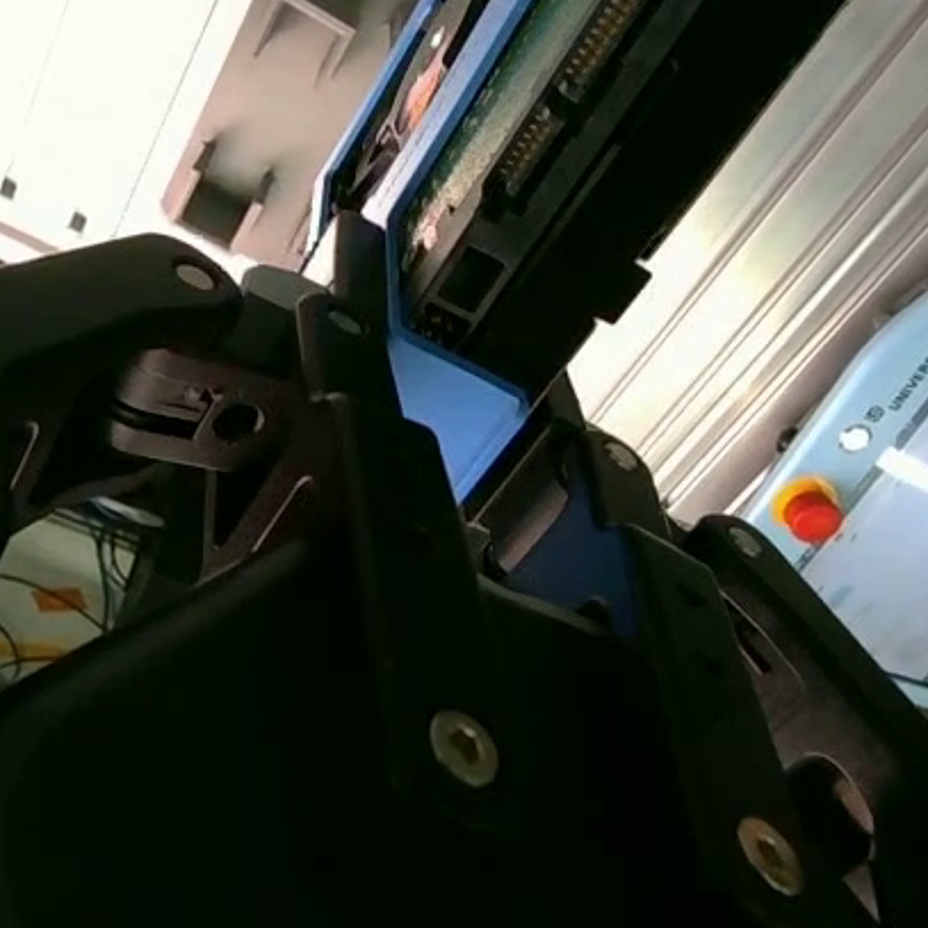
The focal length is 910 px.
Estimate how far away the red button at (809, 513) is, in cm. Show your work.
Actual span ≈ 3.2 cm
Endpoints: (793, 497), (833, 537)
Span in pixels = √((833 - 793)² + (537 - 497)²) = 57 px
Distance from the camera = focal length × actual span / span in pixels = 910 × 3.2 / 57 = 51.1 cm
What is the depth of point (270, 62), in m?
0.435
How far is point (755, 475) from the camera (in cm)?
56.6
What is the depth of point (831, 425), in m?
0.499
